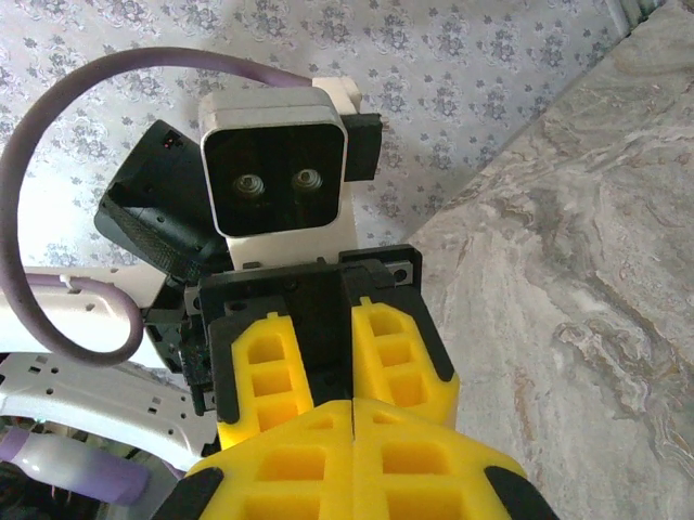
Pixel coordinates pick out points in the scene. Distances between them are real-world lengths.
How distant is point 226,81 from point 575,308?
1.674ft

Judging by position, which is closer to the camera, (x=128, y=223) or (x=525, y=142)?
(x=128, y=223)

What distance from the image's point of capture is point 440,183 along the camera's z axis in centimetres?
71.3

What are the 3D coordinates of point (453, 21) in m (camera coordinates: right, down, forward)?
(0.149, -0.341, 0.600)

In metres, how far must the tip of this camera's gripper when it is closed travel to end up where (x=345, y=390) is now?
0.05

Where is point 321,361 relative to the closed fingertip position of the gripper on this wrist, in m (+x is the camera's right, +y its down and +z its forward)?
(-0.011, 0.002, 0.061)

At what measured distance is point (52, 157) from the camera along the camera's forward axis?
57.2 cm

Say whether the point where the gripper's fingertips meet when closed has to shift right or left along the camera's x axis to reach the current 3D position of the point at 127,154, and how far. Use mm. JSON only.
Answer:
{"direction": "left", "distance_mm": 312}

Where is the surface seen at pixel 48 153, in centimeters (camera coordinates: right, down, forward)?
(-40.8, -14.4, 56.8)

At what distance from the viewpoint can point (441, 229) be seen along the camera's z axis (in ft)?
2.06

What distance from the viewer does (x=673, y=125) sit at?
452 millimetres

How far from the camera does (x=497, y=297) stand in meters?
0.48

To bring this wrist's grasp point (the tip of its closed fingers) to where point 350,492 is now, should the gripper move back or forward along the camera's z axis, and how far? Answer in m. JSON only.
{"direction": "back", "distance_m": 0.036}

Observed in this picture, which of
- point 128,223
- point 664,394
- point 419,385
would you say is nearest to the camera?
point 419,385

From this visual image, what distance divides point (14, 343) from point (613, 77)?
72.1cm

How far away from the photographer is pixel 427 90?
0.64 metres

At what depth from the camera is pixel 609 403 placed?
33.6 cm

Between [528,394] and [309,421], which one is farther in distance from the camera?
[528,394]

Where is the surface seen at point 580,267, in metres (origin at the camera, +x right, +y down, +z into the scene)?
(0.235, 0.008, 0.428)

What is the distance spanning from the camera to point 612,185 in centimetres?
46.2

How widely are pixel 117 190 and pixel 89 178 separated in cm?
48.6

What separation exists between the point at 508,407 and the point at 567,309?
11.2 cm

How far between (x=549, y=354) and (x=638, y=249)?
5.14 inches

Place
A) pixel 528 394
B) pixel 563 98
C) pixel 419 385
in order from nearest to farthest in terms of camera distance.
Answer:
pixel 419 385 < pixel 528 394 < pixel 563 98

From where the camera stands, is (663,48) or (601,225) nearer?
(601,225)

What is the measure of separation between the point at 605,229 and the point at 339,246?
37.6 cm

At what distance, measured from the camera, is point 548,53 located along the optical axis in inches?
25.61
